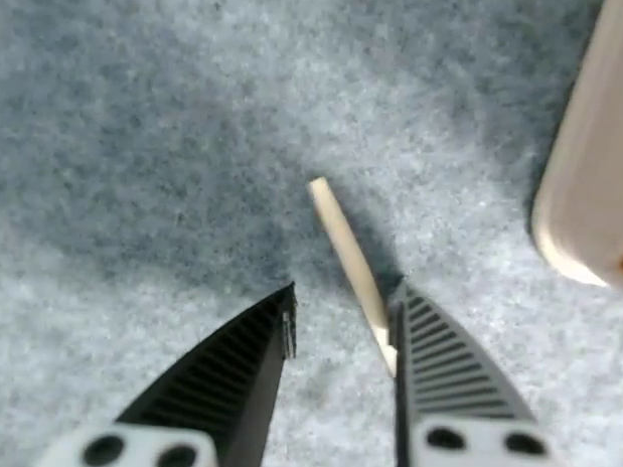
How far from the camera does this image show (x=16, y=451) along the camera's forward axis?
140 millimetres

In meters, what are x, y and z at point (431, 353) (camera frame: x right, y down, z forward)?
(0.025, 0.025, 0.095)

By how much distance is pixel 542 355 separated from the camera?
12.5cm

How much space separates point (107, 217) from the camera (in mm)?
117

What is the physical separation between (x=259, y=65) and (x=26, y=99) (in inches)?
2.22

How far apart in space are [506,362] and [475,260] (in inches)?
1.25

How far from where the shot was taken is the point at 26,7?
0.10 metres

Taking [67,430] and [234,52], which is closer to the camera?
[234,52]

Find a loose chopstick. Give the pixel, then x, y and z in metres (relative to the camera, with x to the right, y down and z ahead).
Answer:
[343, 243], at (0.008, 0.002, 0.116)

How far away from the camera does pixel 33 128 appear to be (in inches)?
4.36

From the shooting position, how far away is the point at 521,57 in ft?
0.34

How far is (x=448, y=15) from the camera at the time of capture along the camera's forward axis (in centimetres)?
10.1

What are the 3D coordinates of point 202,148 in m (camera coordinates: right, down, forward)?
(-0.026, -0.021, 0.111)

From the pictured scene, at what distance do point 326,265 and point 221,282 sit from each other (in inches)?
1.12

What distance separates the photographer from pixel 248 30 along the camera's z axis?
10.3 centimetres

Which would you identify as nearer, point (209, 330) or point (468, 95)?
point (468, 95)

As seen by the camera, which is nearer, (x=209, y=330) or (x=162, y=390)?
(x=162, y=390)

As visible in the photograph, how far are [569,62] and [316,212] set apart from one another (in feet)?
0.22
